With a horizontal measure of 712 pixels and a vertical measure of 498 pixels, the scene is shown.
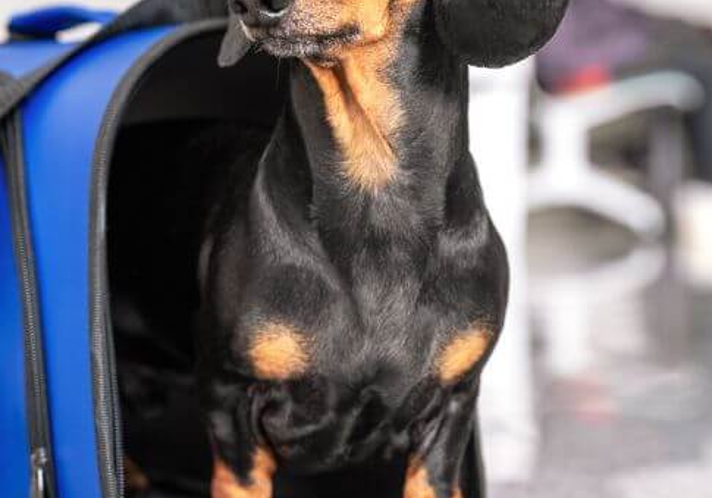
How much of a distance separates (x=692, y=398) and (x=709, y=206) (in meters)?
3.60

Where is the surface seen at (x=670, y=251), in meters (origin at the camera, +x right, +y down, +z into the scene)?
(1.14, 0.01, 5.68)

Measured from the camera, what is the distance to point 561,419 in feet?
8.35

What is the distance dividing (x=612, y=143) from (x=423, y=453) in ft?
18.0

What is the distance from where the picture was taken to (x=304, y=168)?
1514 mm

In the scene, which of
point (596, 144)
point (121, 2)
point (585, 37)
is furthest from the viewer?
point (121, 2)

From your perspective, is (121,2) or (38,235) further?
(121,2)

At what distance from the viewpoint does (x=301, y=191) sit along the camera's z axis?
151cm

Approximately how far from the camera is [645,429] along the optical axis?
245cm

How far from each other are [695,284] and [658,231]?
1.76 metres

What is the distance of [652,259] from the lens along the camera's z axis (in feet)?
17.6

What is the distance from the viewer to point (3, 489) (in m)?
1.65

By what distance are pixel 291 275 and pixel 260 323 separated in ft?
0.18

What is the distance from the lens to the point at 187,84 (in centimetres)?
192

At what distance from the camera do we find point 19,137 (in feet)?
5.41

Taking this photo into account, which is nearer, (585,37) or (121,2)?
(585,37)

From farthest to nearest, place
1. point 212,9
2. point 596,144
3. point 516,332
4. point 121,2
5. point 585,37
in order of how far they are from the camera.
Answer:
point 121,2 → point 596,144 → point 585,37 → point 516,332 → point 212,9

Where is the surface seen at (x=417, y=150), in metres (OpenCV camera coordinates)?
(0.06, -0.09, 1.49)

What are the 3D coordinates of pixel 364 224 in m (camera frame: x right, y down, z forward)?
(0.01, -0.02, 1.48)

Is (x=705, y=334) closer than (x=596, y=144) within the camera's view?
Yes

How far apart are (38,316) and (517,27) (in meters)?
0.57

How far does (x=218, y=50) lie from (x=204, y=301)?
39cm

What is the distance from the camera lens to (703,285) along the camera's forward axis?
4531mm
